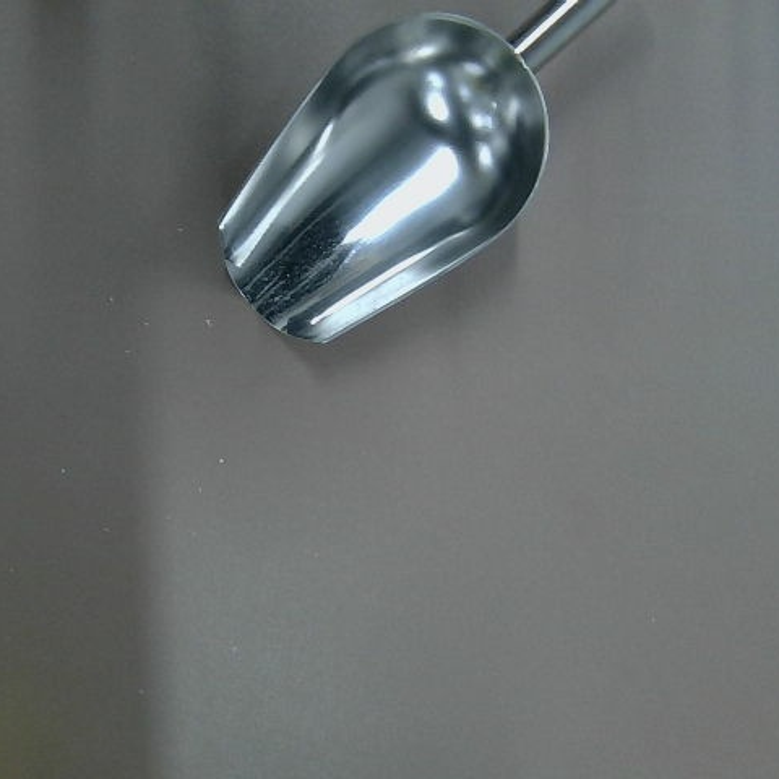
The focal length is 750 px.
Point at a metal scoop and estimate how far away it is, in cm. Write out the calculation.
Pixel: (390, 169)
Edge pixels: (323, 76), (515, 217)
Size in pixels = √((515 − 323)² + (217 − 76)²) = 238 px
Actual size ≈ 9.8 cm
Distance = focal length × actual size ÷ size in pixels = 750 × 9.8 ÷ 238 = 30.9 cm
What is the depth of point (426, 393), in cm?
34.6
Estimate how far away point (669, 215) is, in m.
0.350
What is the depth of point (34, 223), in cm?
33.1
